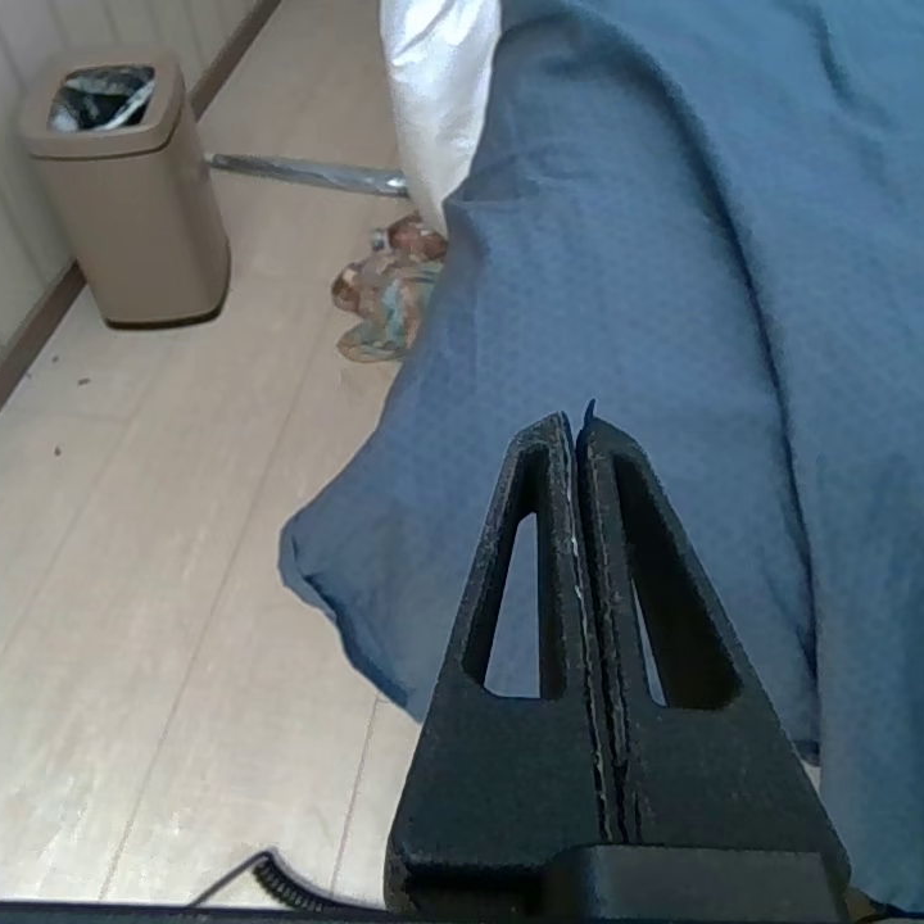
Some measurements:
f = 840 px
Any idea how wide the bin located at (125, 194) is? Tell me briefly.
The bin located at (125, 194): about 215 mm.
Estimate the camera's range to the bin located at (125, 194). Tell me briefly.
Approximately 1097 mm.
